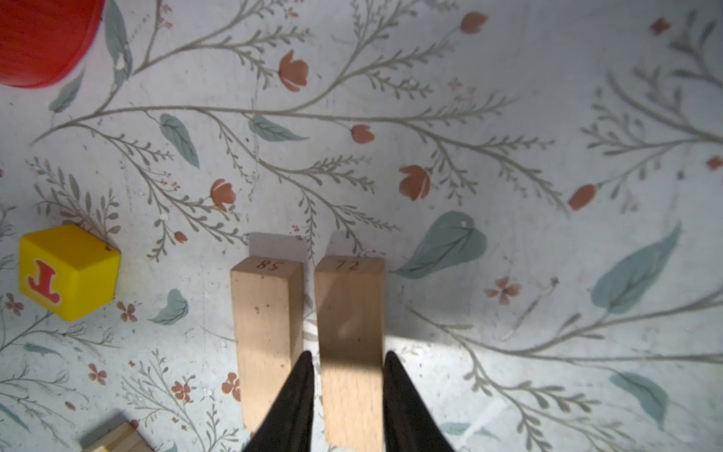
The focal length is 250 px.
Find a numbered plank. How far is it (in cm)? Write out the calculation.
Position in the image: (347, 278)
Opposite edges: (320, 353), (382, 354)
Span in the image = √((382 − 320)² + (354 − 353)²) = 62 px
True span ≈ 2.2 cm
Depth = focal length × true span ÷ span in the image = 250 × 2.2 ÷ 62 = 8.9 cm
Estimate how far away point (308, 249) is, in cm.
10.4
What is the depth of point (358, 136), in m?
0.090
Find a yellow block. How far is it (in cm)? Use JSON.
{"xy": [69, 264], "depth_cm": 10.7}
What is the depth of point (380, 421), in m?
0.095
